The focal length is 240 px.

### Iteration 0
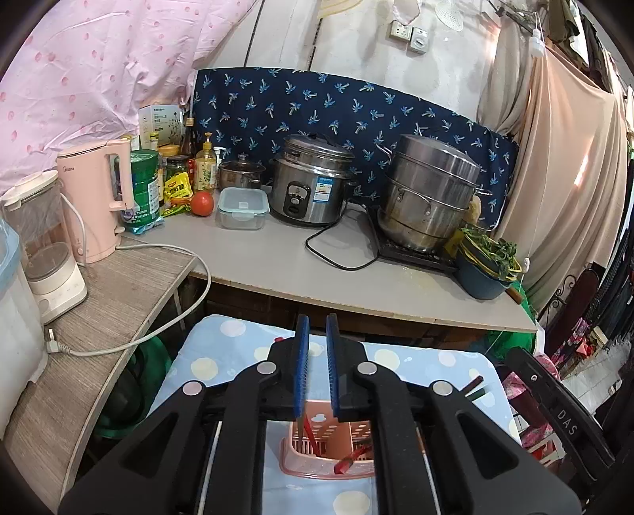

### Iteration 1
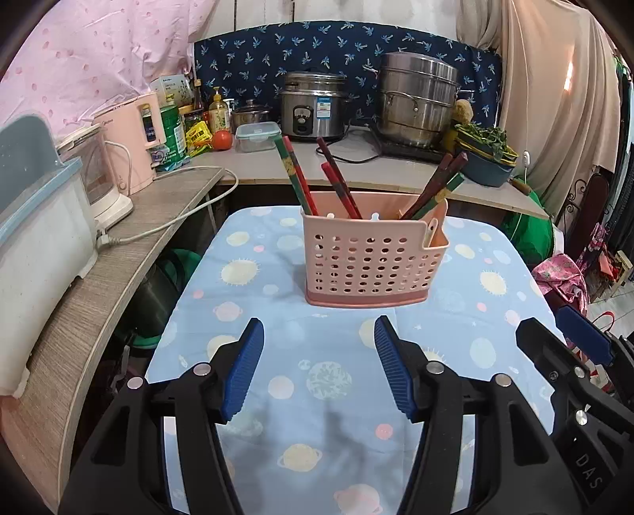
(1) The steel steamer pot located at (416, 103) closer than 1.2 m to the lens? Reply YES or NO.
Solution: YES
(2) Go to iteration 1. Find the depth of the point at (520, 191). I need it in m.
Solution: 0.670
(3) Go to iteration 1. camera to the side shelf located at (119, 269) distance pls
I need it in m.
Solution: 0.287
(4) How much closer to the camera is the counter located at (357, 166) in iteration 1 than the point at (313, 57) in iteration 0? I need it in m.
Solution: 0.131
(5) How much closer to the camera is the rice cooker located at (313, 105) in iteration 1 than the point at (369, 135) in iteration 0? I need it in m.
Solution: 0.153
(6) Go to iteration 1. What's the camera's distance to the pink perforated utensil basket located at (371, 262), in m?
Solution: 0.282
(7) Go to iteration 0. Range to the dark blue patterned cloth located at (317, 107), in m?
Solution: 0.799
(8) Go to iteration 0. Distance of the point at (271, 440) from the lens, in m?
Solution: 0.266
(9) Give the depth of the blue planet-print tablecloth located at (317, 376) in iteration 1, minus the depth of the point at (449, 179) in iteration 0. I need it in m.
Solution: -0.291
